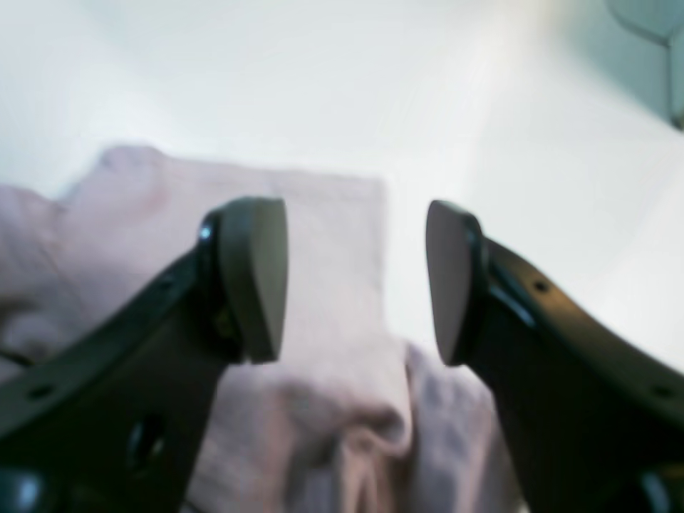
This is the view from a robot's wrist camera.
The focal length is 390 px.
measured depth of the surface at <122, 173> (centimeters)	20.4
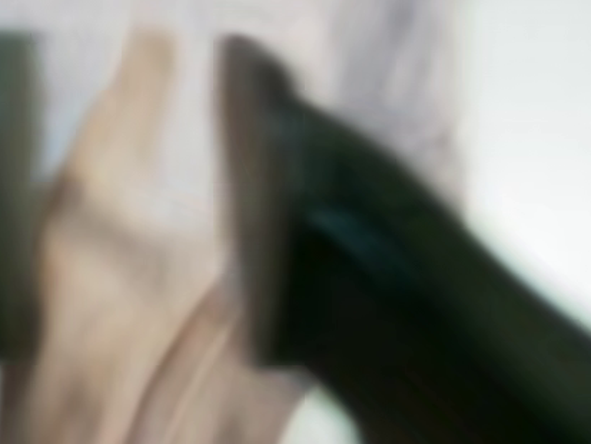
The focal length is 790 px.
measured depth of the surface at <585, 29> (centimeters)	19.0
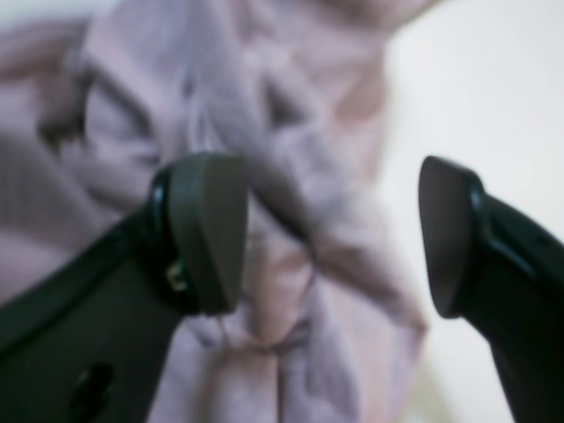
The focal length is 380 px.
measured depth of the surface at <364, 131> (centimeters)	19.7
